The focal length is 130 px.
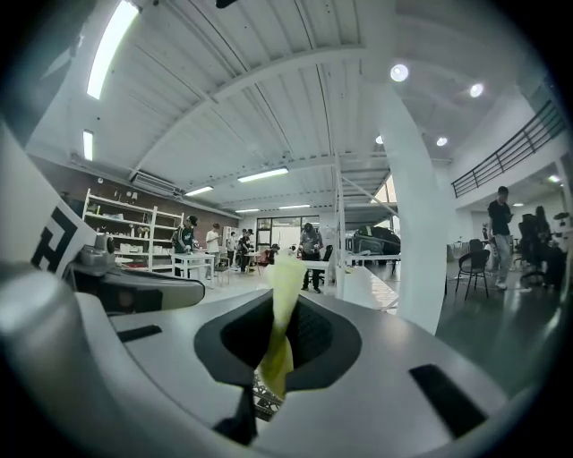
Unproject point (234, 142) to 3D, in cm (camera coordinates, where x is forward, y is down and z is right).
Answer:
(222.8, -150.3, -91.0)

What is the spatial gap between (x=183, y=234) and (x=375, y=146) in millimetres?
4296

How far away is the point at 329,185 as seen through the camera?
391.7cm

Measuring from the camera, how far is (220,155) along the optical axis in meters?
2.562

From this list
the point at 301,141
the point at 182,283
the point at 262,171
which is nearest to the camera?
the point at 182,283

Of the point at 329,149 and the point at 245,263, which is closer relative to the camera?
the point at 329,149

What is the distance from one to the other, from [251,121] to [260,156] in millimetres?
928

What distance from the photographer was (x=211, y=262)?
113.06 inches

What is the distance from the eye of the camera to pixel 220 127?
72.52 inches

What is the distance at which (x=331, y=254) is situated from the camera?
3992mm

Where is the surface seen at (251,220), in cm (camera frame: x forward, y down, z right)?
(529.9, -9.4, -126.7)

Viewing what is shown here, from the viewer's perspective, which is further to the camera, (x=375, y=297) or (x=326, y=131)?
(x=326, y=131)

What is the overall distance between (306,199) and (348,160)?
3.758 m

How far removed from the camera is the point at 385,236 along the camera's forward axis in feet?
3.032

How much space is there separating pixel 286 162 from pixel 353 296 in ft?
9.074

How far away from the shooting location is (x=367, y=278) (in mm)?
1664

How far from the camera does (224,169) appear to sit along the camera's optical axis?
310.3 centimetres

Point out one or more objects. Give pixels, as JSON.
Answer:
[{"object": "cloth", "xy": [283, 294]}]
